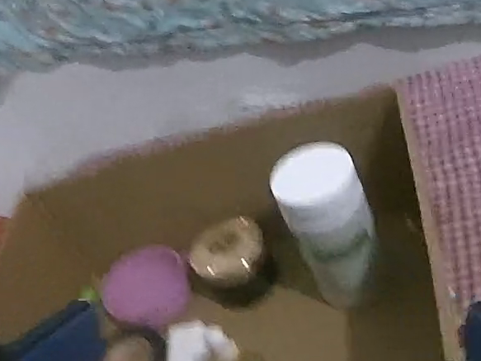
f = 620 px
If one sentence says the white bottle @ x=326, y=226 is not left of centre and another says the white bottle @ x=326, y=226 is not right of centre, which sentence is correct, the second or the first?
the first
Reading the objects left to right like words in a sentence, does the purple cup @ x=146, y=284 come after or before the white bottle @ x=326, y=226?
before
